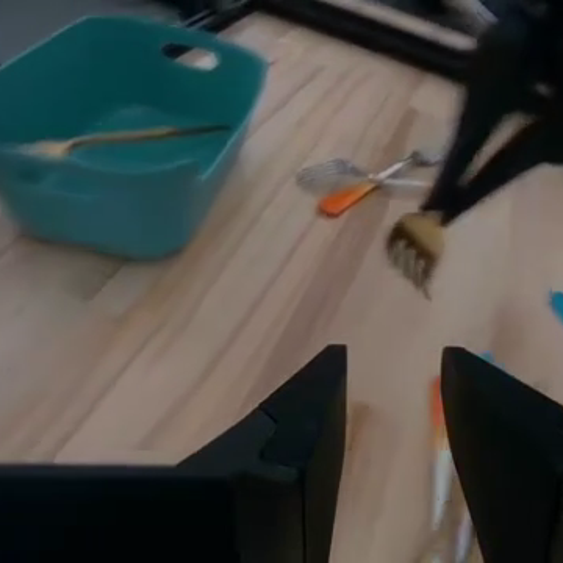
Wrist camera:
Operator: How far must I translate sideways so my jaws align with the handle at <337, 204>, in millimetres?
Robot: 26 mm left.
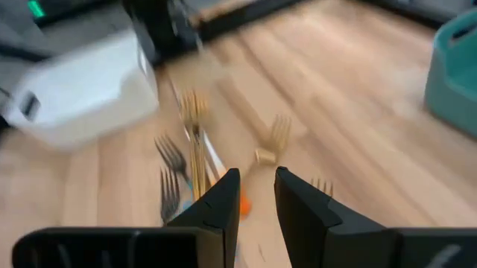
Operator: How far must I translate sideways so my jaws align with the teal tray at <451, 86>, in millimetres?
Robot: 187 mm right.
